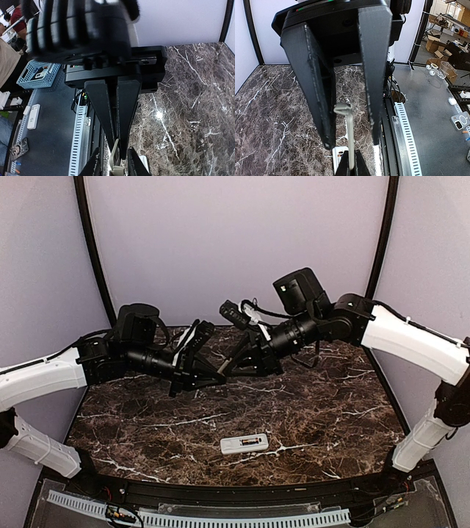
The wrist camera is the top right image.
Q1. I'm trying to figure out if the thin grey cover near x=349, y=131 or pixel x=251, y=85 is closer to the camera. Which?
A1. That would be the thin grey cover near x=349, y=131.

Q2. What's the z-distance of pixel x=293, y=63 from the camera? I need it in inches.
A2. The depth is 2.6in.

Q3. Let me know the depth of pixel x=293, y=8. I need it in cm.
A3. I'd estimate 7.2cm.

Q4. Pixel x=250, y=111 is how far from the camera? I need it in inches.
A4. Roughly 16.6in from the viewpoint.

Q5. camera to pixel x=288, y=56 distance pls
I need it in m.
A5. Estimated at 0.066m.

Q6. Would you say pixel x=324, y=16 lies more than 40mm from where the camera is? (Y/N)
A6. Y.

